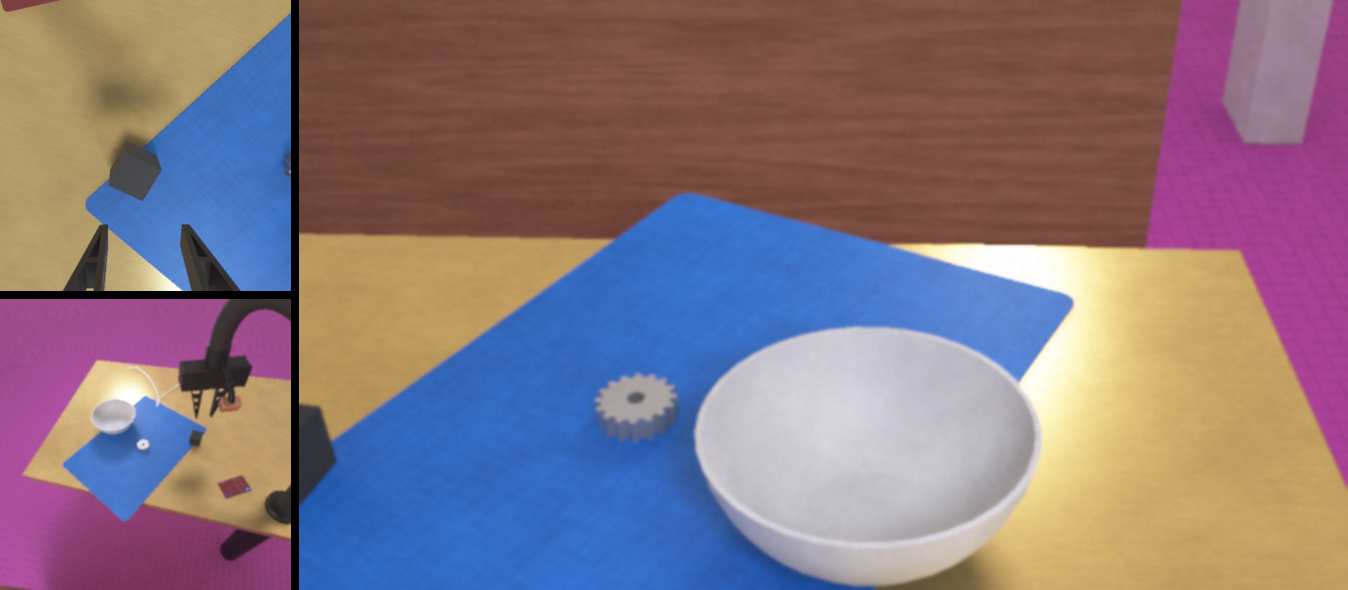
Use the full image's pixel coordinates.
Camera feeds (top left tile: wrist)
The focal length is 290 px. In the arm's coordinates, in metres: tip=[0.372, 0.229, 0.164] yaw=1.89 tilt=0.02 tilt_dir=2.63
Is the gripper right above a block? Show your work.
Block: pixel (134, 171)
Going straight down, the gripper lands at: (133, 142)
Gap right in the image ≈ -0.001 m
Gap up in the image ≈ -0.015 m
Image right, in the arm's axes = (cos(yaw), sin(yaw)) = (cos(1.89), sin(1.89)) = (-0.314, 0.949)
Image up, in the arm's axes = (-sin(yaw), cos(yaw)) = (-0.949, -0.314)
Move = gap right × image right + gap up × image up = -0.001 × (-0.314, 0.949) + (-0.015) × (-0.949, -0.314) = (0.015, 0.004) m
Goal = tip + move = (0.372, 0.229) + (0.015, 0.004) = (0.387, 0.233) m
Distance to move = √(0.015² + 0.004²) = 0.016 m
Lined up (within 0.02 m)? 0.016 < 0.02, so yes
